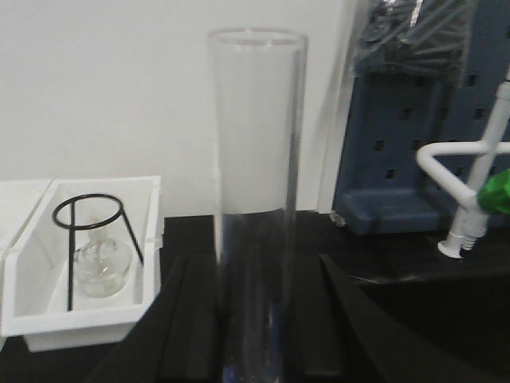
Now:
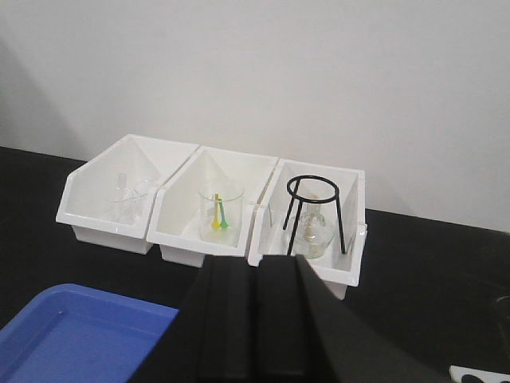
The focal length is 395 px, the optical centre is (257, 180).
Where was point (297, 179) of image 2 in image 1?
[70, 203]
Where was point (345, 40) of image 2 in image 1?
[101, 28]
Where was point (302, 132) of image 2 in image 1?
[79, 143]
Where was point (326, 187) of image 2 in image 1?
[108, 204]
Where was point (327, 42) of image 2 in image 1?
[80, 32]
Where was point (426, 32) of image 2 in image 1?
[190, 14]
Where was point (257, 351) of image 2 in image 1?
on the gripper
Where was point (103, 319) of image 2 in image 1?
out of view
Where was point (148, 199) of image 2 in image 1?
out of view
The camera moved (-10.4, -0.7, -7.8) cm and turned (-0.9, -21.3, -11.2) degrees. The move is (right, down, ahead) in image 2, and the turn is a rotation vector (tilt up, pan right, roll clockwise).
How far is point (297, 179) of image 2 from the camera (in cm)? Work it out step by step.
Same point in image 1: (70, 203)
Lens distortion: small
Without the rotation = (70, 203) rotated by (0.9, 21.3, 11.2) degrees = (228, 175)
Shift in x = 228 - 297 = -69 px
Pixels from centre = 228 - 257 = -29 px
Depth = (focal length × move right - pixels from centre × move ahead) / shift = (395 × (-10.4) - (-29) × (-7.8)) / (-69) = (-4108 - 226.2) / (-69) = -4334.2 / (-69) = 62.8 cm
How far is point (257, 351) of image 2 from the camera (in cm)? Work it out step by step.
Same point in image 1: it moves with the camera, so can't triangulate
Estimated depth ≈ 7.9 cm
